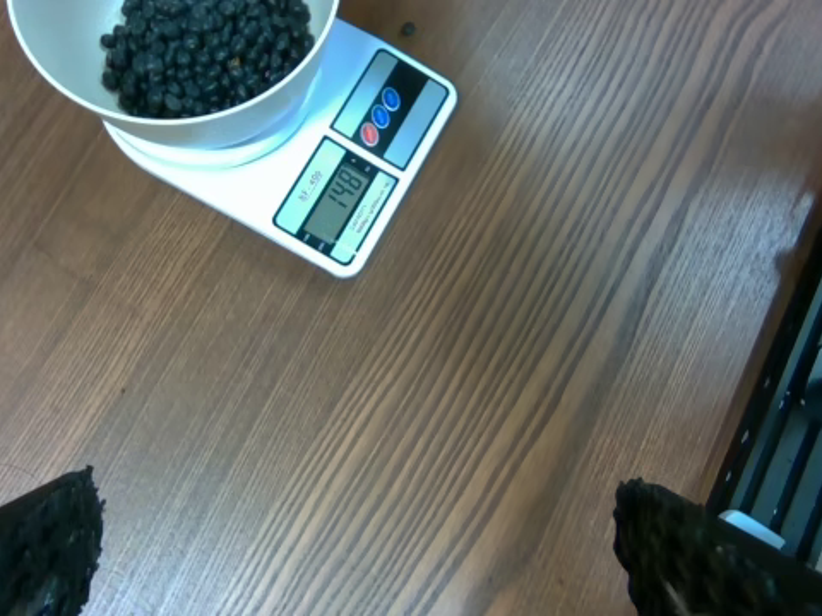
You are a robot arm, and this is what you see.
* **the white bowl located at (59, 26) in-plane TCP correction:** left by 7 inches, up by 3 inches
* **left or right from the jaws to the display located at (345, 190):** left
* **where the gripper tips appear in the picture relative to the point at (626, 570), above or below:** above
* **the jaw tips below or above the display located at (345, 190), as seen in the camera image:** below
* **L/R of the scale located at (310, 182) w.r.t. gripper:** left
